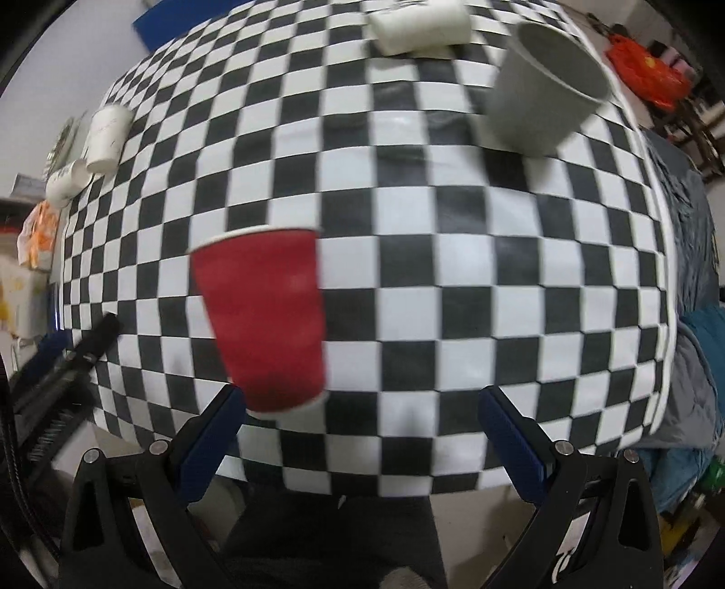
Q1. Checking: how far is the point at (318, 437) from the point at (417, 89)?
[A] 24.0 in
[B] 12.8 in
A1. [B]

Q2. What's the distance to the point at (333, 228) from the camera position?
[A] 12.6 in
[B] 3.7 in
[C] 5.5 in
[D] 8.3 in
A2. [D]

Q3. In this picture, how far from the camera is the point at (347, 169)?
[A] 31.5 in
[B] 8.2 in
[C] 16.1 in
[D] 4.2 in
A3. [B]

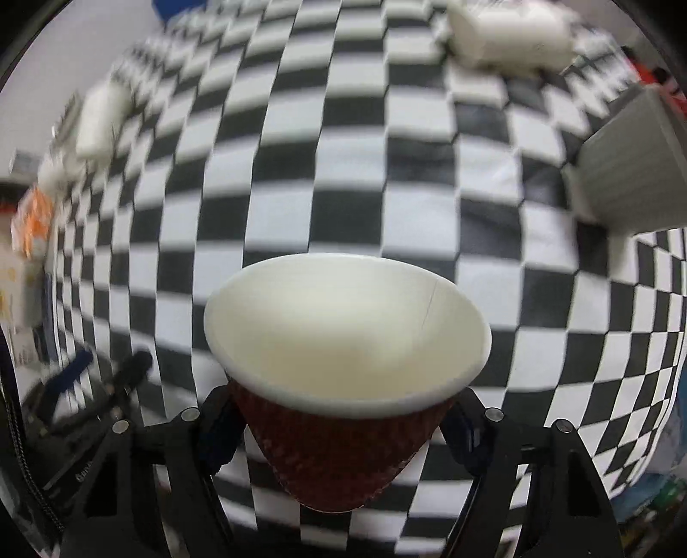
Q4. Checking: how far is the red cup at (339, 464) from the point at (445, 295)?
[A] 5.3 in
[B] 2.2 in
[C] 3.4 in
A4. [C]

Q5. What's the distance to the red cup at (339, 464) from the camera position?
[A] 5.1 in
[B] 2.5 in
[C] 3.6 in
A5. [B]

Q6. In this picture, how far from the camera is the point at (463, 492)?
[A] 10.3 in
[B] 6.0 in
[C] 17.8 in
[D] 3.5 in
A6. [B]

